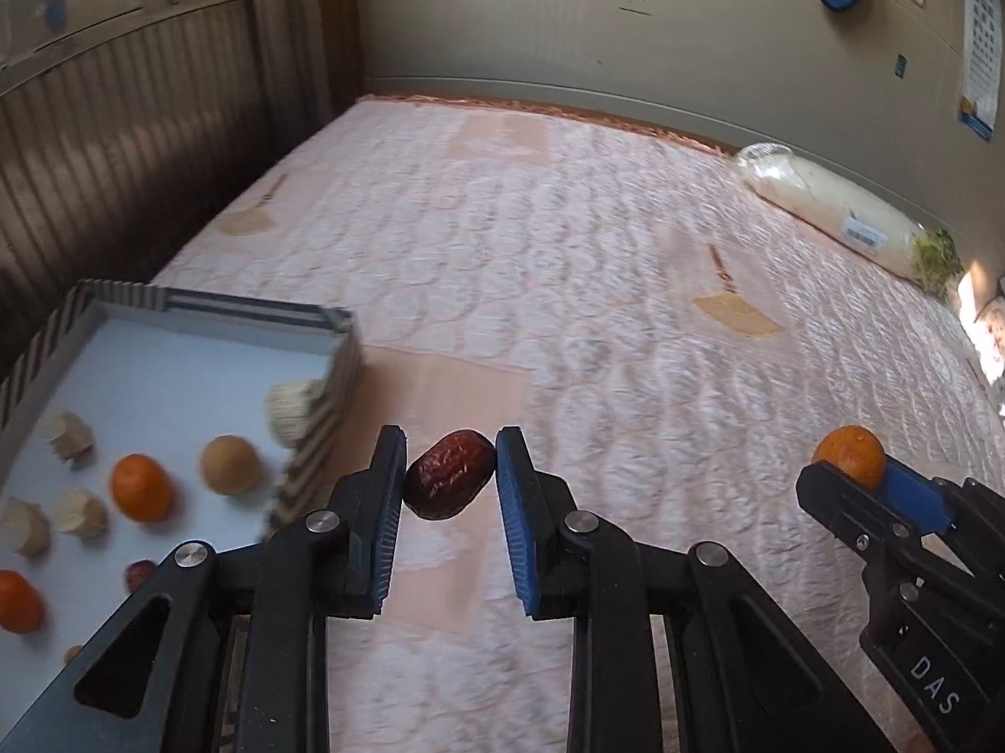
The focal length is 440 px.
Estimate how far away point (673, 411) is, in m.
0.206
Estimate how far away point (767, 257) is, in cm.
30.4
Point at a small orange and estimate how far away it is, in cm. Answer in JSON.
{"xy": [140, 483], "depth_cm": 14.9}
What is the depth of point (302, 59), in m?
0.565
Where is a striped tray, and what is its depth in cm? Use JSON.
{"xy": [164, 371], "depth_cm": 22.1}
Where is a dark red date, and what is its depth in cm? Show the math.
Pixel: (447, 477)
Edge pixels: (411, 510), (488, 439)
Size in pixels = √((488 − 411)² + (510 − 439)²) = 105 px
Physical size ≈ 2.8 cm
Depth = focal length × physical size / size in pixels = 440 × 2.8 / 105 = 11.7 cm
